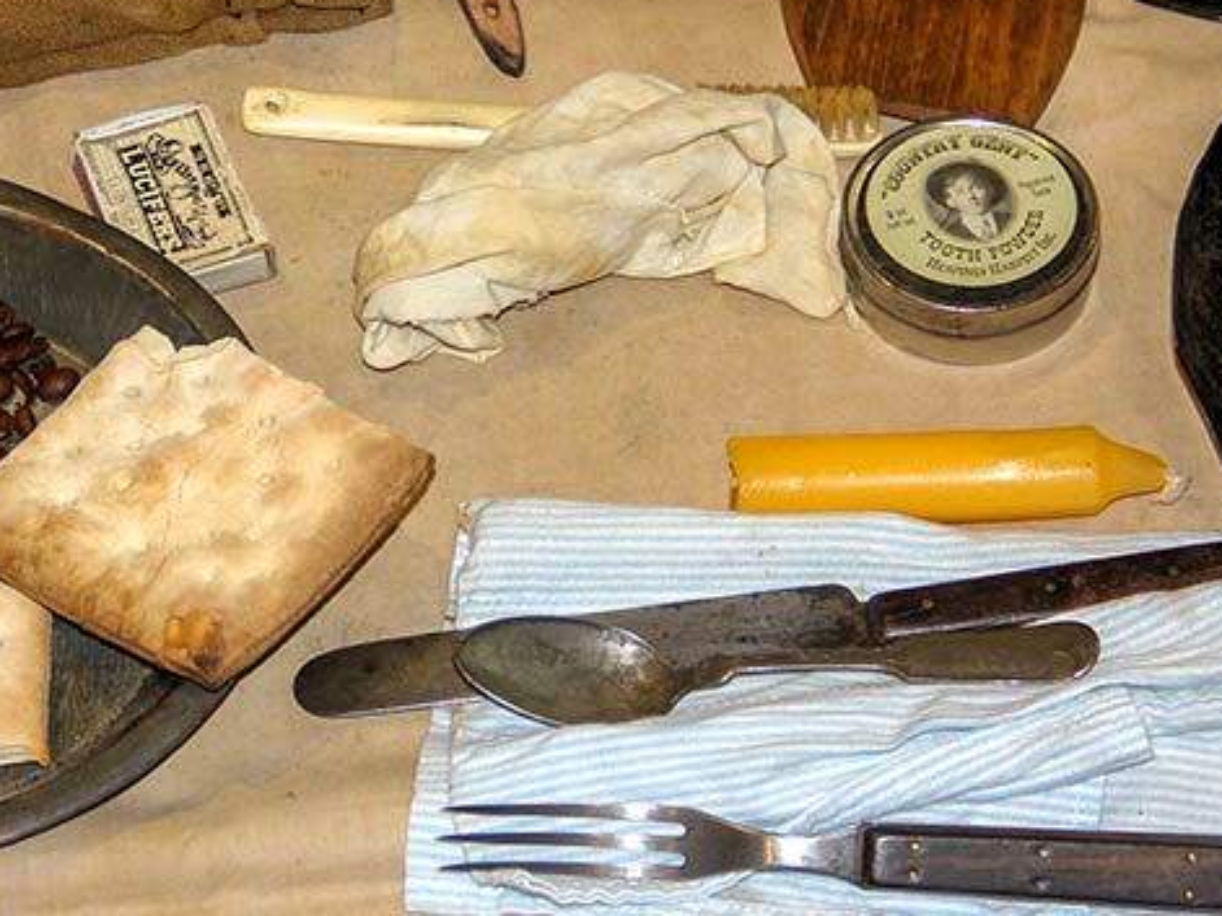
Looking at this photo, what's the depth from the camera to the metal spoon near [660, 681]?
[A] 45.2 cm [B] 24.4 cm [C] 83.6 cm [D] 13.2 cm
C
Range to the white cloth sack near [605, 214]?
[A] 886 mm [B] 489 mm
A
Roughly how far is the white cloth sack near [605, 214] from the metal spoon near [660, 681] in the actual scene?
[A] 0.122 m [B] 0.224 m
A
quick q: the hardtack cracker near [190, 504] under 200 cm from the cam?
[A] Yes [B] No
A
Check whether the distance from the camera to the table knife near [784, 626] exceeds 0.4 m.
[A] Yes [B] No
A
